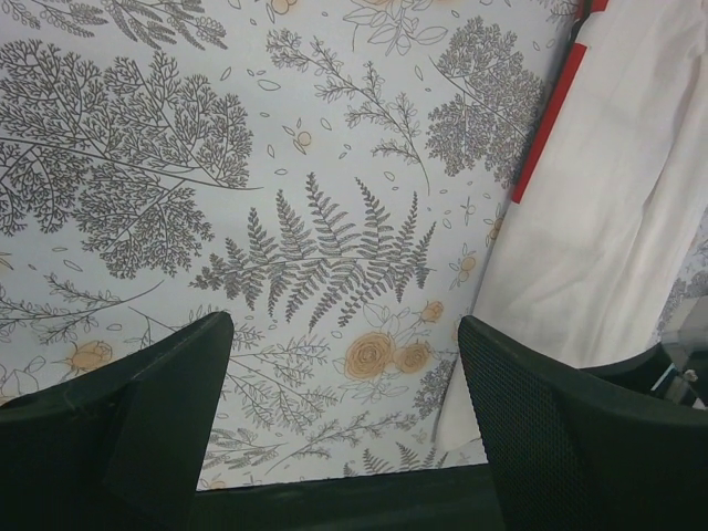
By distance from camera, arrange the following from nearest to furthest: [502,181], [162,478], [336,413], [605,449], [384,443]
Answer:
1. [605,449]
2. [162,478]
3. [502,181]
4. [336,413]
5. [384,443]

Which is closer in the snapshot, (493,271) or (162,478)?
(162,478)

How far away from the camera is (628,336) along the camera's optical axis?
46.0cm

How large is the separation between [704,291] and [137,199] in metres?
0.595

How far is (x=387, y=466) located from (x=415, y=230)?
0.213 meters

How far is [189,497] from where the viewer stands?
0.114 metres

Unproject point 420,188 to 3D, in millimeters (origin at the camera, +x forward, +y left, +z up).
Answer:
(273, -48, 51)

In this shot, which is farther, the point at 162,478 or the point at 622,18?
the point at 622,18

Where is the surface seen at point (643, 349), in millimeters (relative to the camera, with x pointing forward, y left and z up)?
(485, -337, -90)

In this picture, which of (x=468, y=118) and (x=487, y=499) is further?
(x=487, y=499)

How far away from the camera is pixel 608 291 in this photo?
1.344 ft

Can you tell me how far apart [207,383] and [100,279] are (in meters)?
0.124

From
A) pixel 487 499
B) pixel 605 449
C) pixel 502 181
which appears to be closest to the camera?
pixel 605 449

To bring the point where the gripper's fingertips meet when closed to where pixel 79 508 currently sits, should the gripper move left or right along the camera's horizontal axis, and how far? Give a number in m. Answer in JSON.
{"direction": "left", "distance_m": 0.042}

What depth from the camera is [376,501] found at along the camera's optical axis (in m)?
0.385

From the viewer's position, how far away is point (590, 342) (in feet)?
1.419

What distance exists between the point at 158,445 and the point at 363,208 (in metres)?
0.190

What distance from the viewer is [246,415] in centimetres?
28.5

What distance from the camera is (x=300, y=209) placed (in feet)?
0.801

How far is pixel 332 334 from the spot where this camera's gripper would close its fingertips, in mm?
142

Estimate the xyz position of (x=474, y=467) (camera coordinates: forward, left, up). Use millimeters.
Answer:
(431, -129, -198)

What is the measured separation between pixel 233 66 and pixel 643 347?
513 millimetres

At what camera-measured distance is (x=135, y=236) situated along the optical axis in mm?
213

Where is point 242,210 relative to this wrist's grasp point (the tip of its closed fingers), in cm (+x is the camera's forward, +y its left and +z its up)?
(8.1, 5.3, 4.9)

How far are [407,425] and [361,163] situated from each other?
225 millimetres

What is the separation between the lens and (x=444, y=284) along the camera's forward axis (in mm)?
315

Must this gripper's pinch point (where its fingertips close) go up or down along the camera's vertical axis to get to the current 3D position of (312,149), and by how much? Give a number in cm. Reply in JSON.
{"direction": "up", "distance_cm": 8.2}
